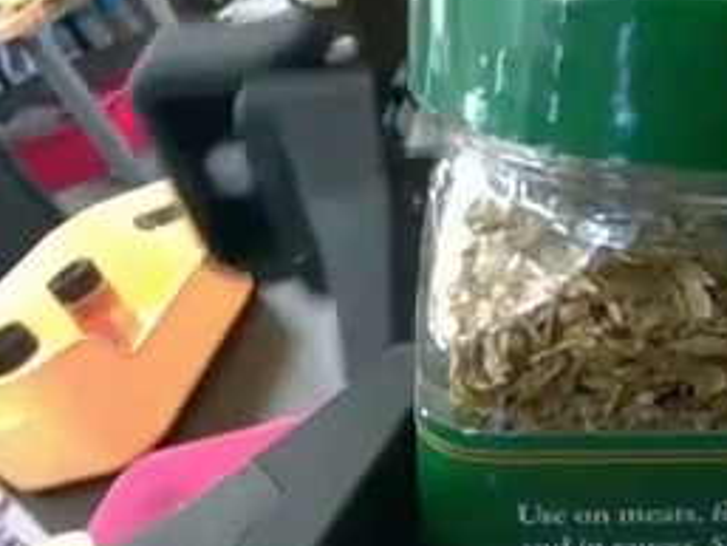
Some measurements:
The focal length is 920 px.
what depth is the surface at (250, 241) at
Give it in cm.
21.7 centimeters

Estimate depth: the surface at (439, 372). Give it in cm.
7.3 centimeters

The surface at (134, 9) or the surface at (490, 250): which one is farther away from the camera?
The surface at (134, 9)

